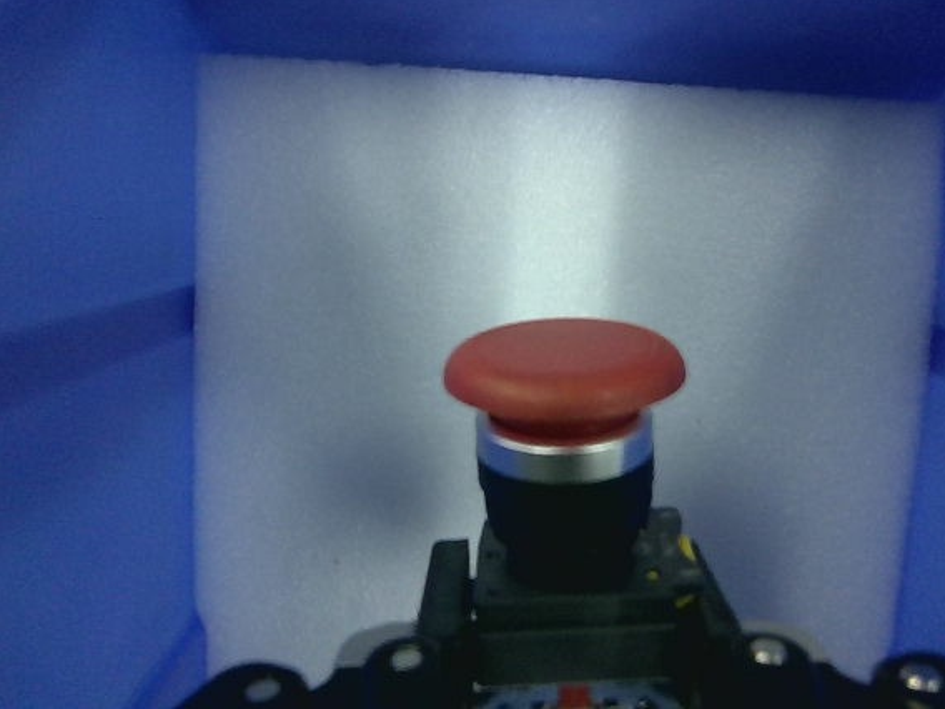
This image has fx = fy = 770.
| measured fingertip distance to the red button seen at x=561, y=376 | 5.6 centimetres |
